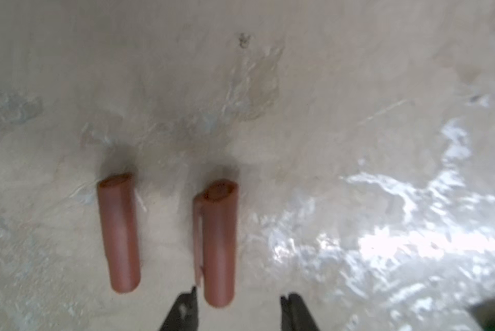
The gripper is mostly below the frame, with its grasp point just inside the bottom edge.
1. how much do i slide the jaws over and up or down so they're lined up on the brown pen cap near (x=116, y=189)
I need it in cm.
Left: 4 centimetres; up: 2 centimetres.
2. Distance the end effector must still advance to draw even with the brown pen cap near (x=116, y=189), in cm?
3 centimetres.
